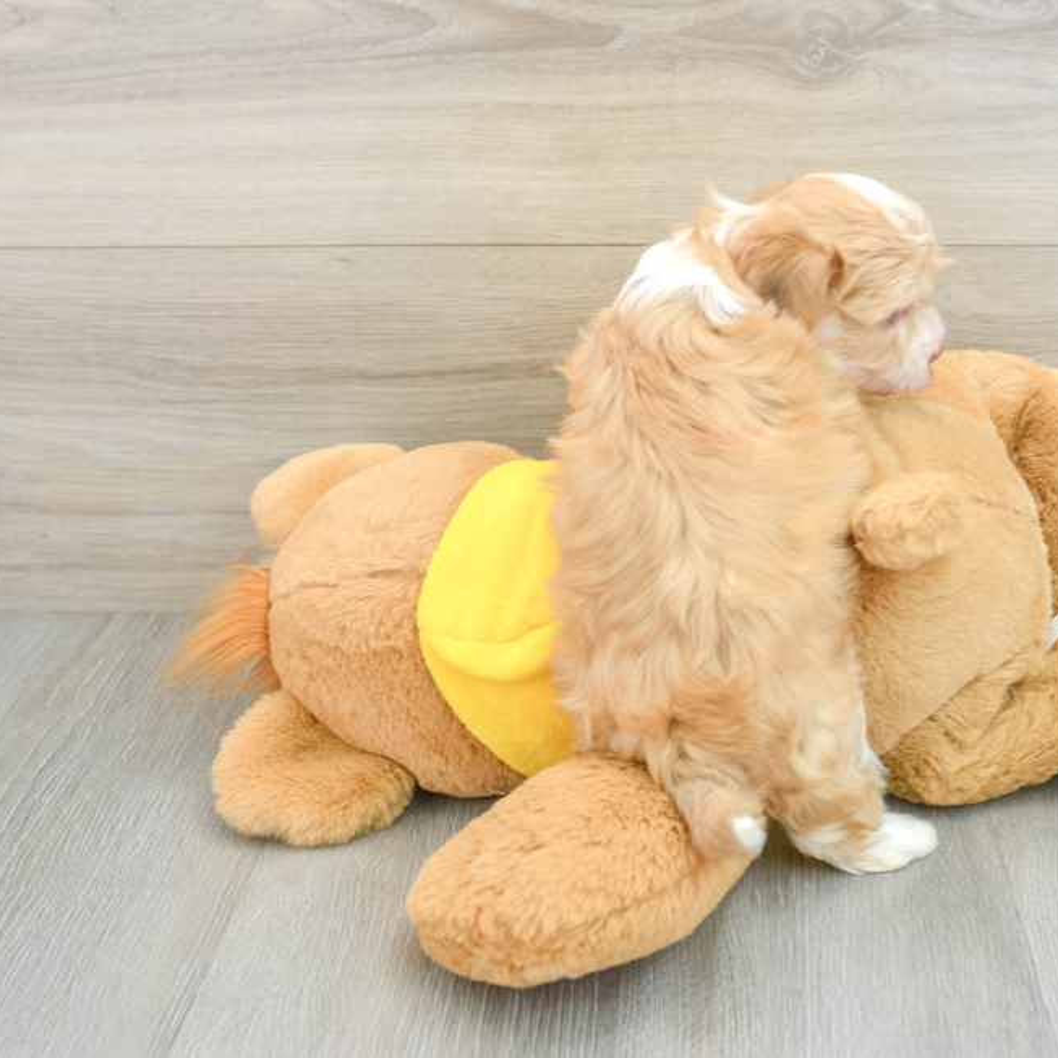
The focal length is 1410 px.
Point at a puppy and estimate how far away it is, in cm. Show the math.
Pixel: (741, 514)
Opposite edges: (712, 854), (770, 188)
Size in pixels = √((770 - 712)² + (854 - 188)²) = 669 px
Real size ≈ 26.9 cm
Depth = focal length · real size / size in pixels = 1410 · 26.9 / 669 = 56.7 cm
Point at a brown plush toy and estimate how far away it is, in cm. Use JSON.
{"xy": [927, 663], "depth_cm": 62.4}
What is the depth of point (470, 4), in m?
0.694
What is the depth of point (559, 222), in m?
0.733
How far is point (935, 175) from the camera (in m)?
0.721
